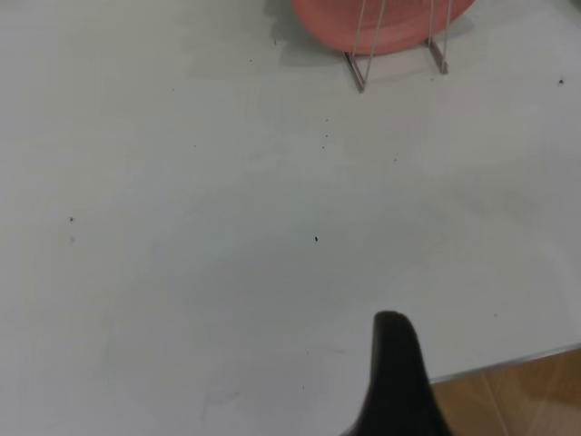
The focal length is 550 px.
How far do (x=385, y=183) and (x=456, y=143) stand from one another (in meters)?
0.077

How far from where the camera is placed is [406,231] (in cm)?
46.8

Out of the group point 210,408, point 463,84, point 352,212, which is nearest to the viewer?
point 210,408

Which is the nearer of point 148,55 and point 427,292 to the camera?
point 427,292

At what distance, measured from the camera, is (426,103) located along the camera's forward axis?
530 millimetres

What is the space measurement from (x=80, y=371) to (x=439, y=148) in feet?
1.162

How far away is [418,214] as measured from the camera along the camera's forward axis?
18.68 inches

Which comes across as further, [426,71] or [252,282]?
[426,71]

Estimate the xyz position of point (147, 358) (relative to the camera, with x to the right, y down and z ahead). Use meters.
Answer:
(-0.115, 0.103, 0.429)

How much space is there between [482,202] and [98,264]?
0.329 metres

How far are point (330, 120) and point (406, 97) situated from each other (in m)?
0.076

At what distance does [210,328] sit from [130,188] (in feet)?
0.506

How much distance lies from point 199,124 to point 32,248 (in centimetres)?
18.4

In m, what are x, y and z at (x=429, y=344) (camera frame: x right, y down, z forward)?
(0.101, 0.091, 0.423)

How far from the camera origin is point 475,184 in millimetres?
485

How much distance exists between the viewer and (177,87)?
1.817ft

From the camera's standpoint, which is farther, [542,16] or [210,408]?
[542,16]

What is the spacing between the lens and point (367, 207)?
480mm

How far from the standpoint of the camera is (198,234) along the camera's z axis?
477 millimetres

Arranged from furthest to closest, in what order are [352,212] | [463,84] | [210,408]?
[463,84], [352,212], [210,408]

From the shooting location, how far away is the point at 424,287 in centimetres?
44.4

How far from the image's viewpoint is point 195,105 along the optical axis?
54.2 cm

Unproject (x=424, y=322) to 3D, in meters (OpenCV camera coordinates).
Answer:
(0.099, 0.075, 0.431)
